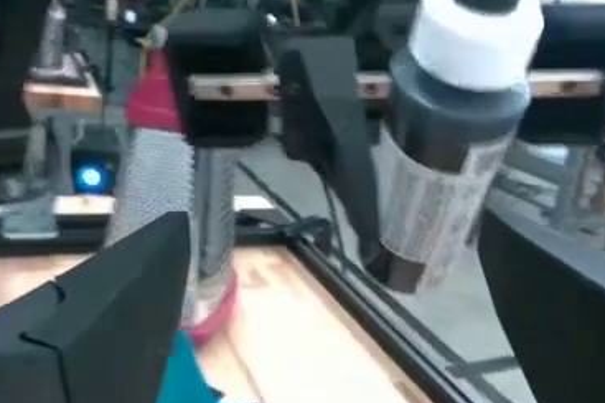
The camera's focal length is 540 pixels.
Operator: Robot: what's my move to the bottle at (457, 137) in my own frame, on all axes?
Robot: Right: 3 cm, up: 1 cm, forward: 2 cm
